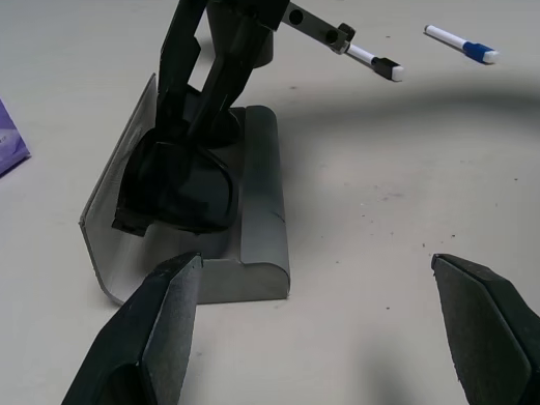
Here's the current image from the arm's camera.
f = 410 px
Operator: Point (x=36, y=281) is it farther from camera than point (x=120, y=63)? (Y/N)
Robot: N.
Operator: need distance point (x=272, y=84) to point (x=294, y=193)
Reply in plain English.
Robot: roughly 16.8 centimeters
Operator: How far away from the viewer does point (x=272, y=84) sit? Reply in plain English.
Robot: 37.9 centimeters from the camera.
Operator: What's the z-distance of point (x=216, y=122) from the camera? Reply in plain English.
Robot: I'd estimate 21.8 centimeters.
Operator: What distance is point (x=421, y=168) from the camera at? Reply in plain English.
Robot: The depth is 25.9 centimeters.
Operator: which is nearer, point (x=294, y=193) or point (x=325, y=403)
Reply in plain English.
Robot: Looks like point (x=325, y=403).
